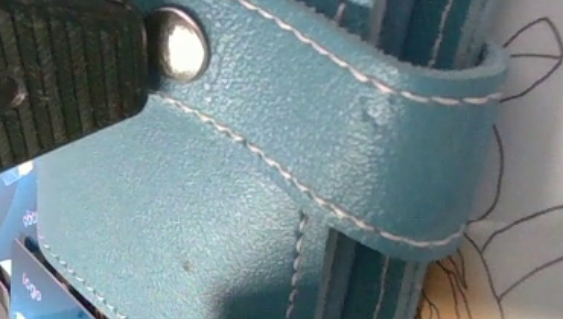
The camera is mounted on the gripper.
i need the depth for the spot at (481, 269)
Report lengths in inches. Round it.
Around 3 in.
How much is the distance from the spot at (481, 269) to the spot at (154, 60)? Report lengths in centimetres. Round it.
Around 5 cm.
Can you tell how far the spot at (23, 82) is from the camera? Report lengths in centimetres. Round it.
Around 7 cm.
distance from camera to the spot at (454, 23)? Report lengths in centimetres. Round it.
Around 7 cm.
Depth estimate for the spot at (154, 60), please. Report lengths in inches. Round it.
Around 3 in.
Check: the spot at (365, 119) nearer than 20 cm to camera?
Yes.
